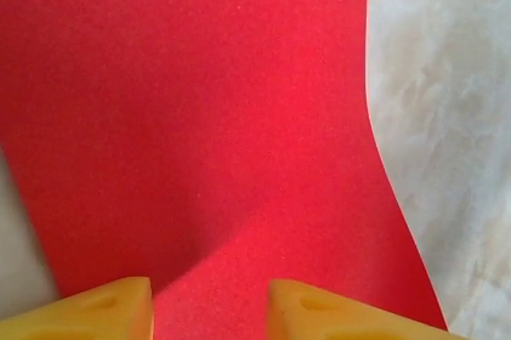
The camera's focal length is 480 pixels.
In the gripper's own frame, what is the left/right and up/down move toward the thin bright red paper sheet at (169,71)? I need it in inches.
The in-plane displacement from the gripper axis to the thin bright red paper sheet at (169,71) amounts to 0.3 inches left and 1.7 inches up.
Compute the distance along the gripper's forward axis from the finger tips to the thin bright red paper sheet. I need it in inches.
Measured along the approach axis, the fingertips are short of the thin bright red paper sheet by 0.6 inches.
